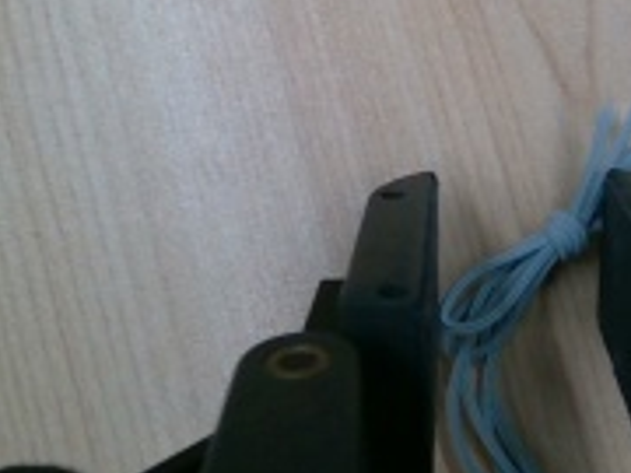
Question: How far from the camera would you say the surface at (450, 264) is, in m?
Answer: 0.110 meters

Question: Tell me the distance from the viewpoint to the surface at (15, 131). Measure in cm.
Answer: 12.4 centimeters

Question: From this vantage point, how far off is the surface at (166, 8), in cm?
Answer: 11.9 centimeters

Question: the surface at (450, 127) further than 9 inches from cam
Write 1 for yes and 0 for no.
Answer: 0

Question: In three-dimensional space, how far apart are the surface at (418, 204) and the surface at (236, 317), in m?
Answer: 0.041 meters

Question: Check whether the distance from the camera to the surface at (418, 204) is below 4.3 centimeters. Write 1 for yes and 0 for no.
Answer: 0

